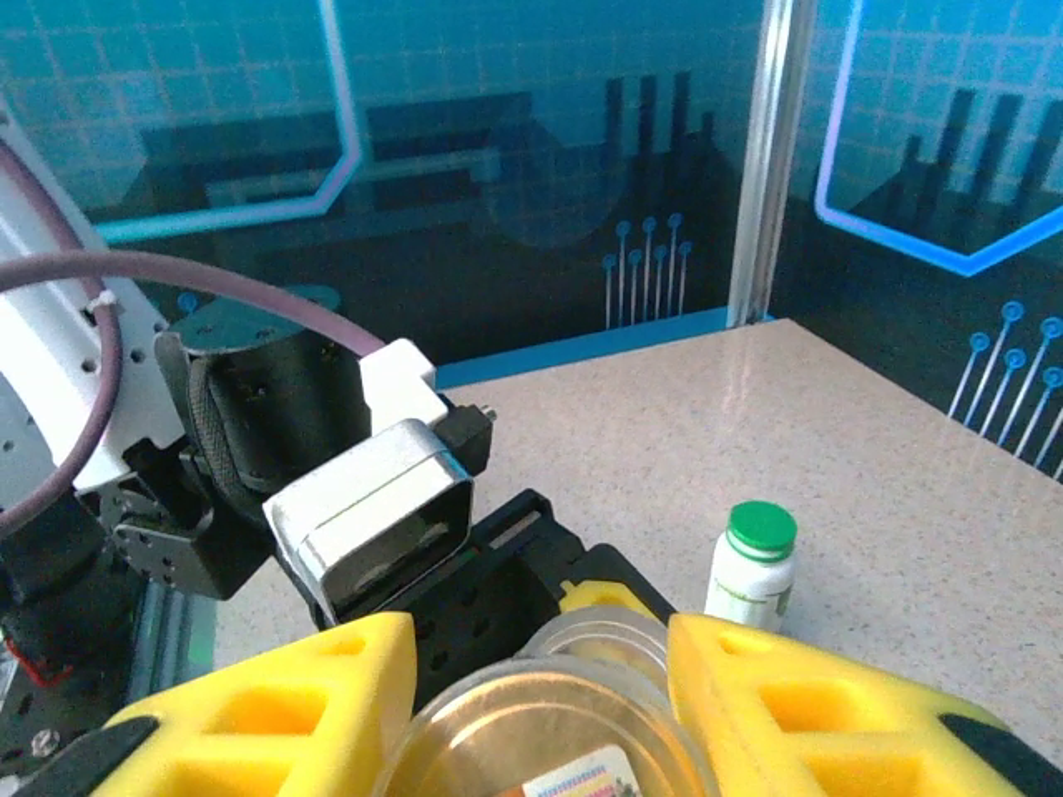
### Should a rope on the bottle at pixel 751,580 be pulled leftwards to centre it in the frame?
Yes

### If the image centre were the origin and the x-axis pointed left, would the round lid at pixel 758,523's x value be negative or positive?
Negative

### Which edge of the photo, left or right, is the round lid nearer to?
Right

